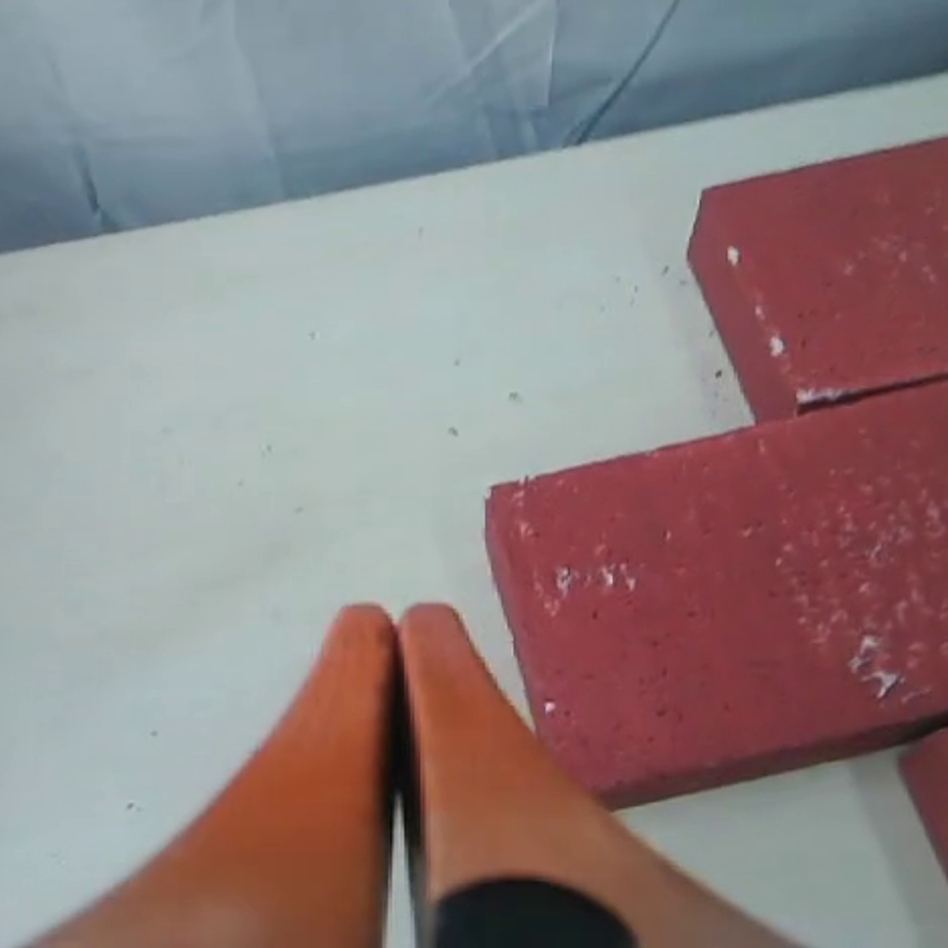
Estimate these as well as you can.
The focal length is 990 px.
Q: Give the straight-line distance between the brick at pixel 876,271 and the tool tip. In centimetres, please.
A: The separation between the fingertips and the brick at pixel 876,271 measures 39.0cm.
